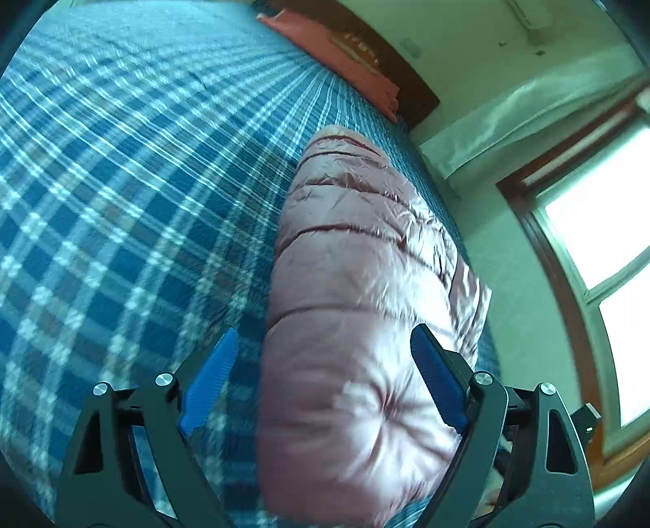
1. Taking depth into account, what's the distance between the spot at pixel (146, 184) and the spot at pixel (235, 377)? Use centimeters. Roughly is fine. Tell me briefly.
Somewhere around 15 cm.
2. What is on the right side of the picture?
It is a window with a brown outer frame.
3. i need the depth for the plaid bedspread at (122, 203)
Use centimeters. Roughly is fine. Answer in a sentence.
The camera is 13 cm from the plaid bedspread at (122, 203).
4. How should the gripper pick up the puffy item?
Pinch a fold of its soft fabric gently between the fingers and lift slowly so it doesn't snag or slip.
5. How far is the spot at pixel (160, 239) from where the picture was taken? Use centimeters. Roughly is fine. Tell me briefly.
Maybe 14 cm.
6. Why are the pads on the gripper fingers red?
They're not red; they're blue.
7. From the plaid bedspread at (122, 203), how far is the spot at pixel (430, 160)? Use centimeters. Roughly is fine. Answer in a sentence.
That's roughly 99 cm.
